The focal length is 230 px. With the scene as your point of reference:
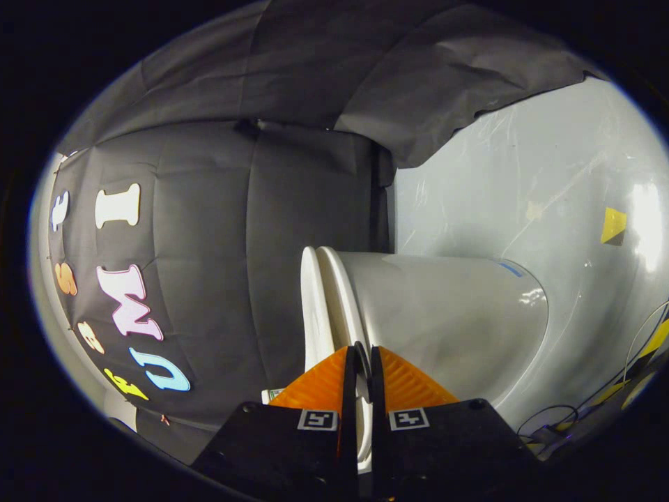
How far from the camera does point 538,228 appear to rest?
244mm

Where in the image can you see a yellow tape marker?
(613,224)

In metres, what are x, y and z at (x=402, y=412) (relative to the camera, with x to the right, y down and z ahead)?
(0.022, 0.066, 0.059)

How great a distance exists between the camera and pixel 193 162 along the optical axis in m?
0.575

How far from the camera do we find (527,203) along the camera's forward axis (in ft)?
0.864

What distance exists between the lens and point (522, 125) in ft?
0.756

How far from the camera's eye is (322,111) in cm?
60.5

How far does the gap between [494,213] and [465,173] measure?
0.131 metres

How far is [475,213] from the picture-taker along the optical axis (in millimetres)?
392

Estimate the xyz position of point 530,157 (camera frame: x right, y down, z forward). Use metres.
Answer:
(0.307, -0.183, 0.235)

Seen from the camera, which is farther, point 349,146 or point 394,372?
point 349,146

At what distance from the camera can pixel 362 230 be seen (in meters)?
0.740

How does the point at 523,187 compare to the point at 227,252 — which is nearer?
the point at 523,187

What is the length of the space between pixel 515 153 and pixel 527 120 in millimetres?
84

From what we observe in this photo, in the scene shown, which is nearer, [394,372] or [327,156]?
[394,372]

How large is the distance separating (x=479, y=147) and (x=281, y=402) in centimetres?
52.5

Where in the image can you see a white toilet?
[443,307]

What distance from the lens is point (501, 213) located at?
32.4cm

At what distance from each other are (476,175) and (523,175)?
121mm
